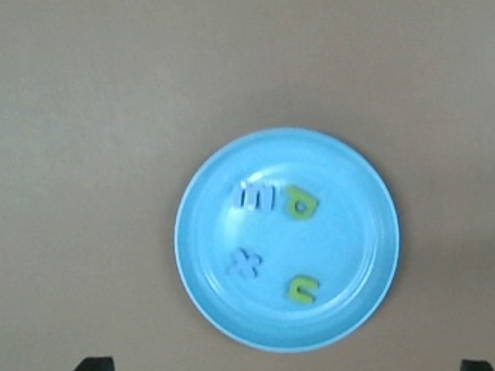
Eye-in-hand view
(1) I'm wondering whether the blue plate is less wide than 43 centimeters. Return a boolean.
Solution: true
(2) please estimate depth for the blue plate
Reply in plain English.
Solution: It's 53.7 centimeters away.
